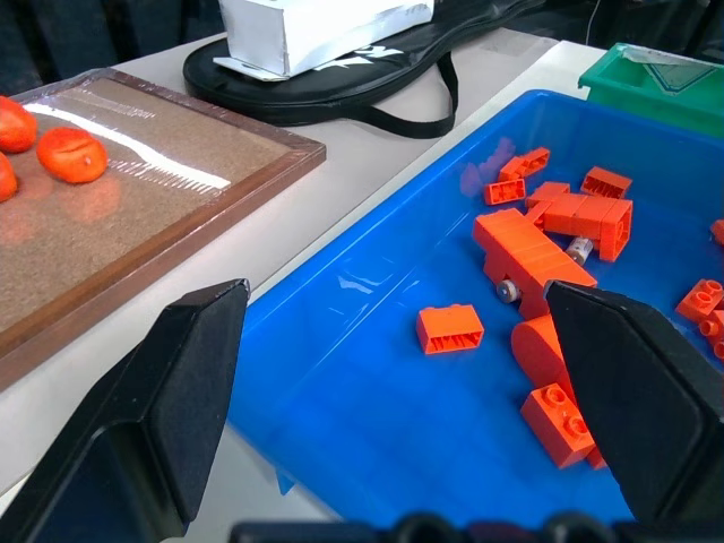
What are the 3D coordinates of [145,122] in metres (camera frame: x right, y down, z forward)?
(-0.179, -0.128, 0.371)

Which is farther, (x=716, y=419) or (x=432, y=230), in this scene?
(x=432, y=230)

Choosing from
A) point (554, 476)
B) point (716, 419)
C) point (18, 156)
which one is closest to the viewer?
point (716, 419)

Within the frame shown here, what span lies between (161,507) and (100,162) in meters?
0.298

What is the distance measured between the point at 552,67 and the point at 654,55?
0.542 feet

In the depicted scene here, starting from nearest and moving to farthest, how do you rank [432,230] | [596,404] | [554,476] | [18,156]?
[596,404] → [554,476] → [432,230] → [18,156]

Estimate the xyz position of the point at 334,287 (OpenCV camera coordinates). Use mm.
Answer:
(-12, 6, 204)

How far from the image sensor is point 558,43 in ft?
2.054

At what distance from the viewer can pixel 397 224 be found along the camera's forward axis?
0.229 m

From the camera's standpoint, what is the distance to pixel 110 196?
0.293 metres

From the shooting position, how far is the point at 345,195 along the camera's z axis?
329 mm

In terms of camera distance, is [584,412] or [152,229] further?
[152,229]

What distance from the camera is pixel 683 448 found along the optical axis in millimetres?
61

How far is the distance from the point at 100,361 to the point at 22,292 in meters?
0.060

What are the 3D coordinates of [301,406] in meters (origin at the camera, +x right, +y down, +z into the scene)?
(-0.027, 0.060, 0.204)

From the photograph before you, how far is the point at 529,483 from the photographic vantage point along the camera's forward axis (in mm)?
183

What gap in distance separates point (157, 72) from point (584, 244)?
433mm

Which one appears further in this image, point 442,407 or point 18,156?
point 18,156

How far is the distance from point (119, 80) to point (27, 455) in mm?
362

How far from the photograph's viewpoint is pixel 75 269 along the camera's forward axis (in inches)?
9.56

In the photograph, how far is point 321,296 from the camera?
198mm

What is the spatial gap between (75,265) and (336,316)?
0.150m

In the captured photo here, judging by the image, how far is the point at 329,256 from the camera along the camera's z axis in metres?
0.196
